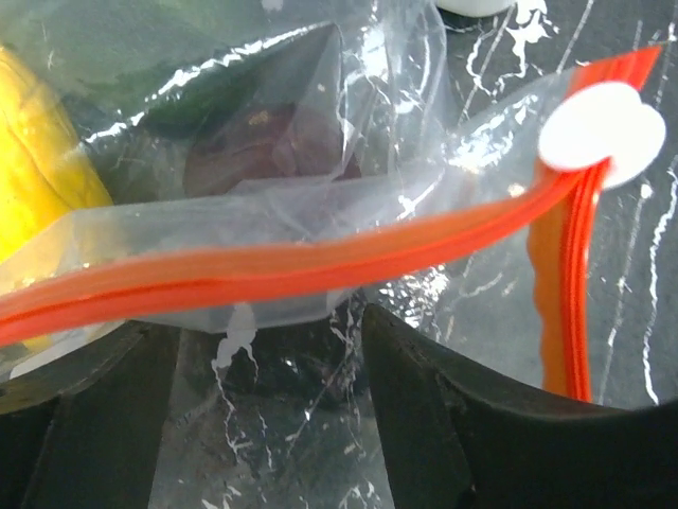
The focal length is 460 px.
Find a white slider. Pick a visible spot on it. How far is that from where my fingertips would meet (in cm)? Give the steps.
Where the fingertips would meet: at (268, 313), depth: about 14.9 cm
White slider: at (600, 126), depth: about 13.9 cm
Forward = object depth - fingertip depth = 13.9 - 14.9 = -1.0 cm
Right of the fingertips: about 10.2 cm
Down from the fingertips: about -5.8 cm
Total distance = sqrt(forward^2 + right^2 + down^2) = sqrt((-1.0)^2 + 10.2^2 + (-5.8)^2) = 11.8 cm
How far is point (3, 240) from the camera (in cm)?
12.7
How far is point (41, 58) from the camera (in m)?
0.158
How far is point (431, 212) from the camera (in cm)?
14.9
